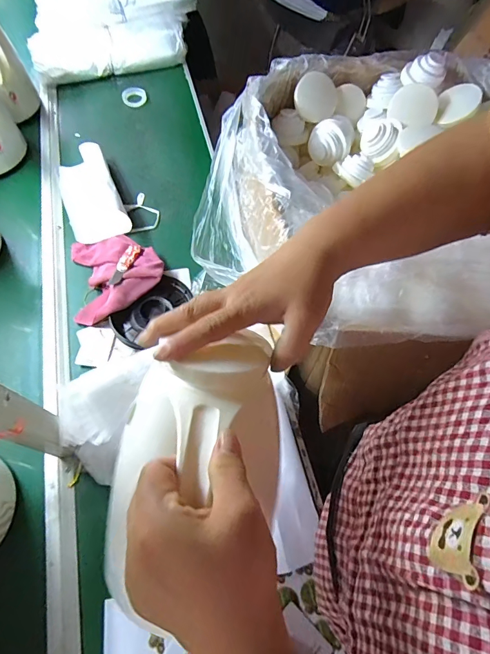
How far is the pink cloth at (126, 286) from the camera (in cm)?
67.8
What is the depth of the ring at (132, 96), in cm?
94.4
